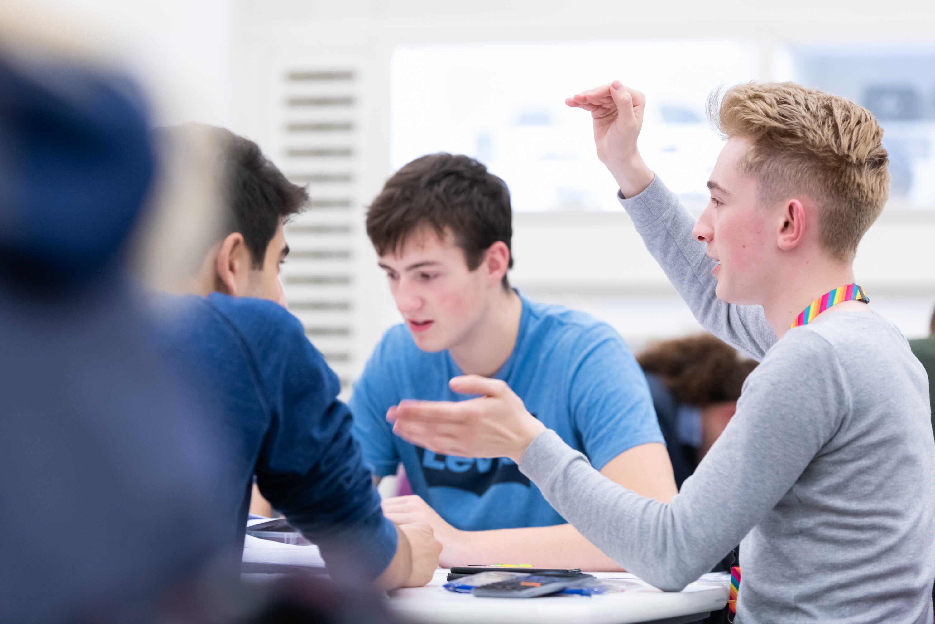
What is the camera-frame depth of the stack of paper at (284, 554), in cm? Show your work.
Edges: (242, 556), (324, 562)
Actual span across the line of sight ≈ 9.9 cm
Span in pixels = √((324 − 242)² + (562 − 556)²) = 82 px
Focal length ≈ 3740 px
Distance from the camera = focal length × actual span ÷ span in pixels = 3740 × 9.9 ÷ 82 = 451.5 cm
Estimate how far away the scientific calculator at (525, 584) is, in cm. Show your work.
Edges: (472, 592), (593, 578)
Actual span across the line of sight ≈ 14.2 cm
Span in pixels = √((593 − 472)² + (592 − 578)²) = 122 px
Distance from the camera = focal length × actual span ÷ span in pixels = 3740 × 14.2 ÷ 122 = 435.3 cm
